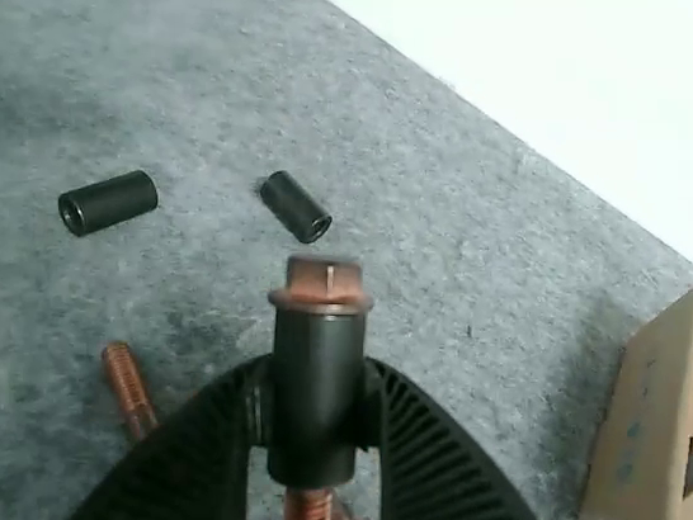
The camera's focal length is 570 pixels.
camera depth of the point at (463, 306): 28 centimeters.
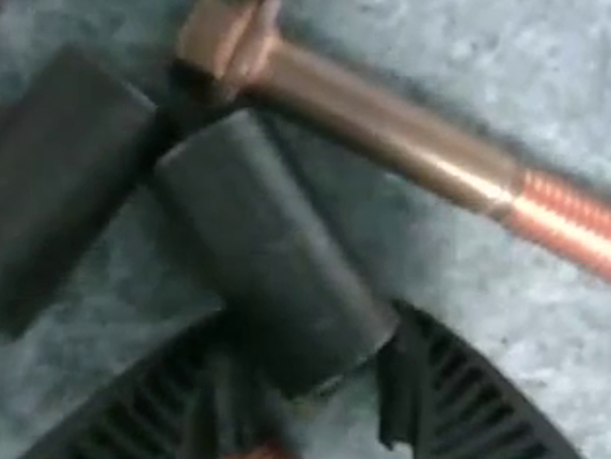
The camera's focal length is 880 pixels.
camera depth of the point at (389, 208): 12 centimeters.
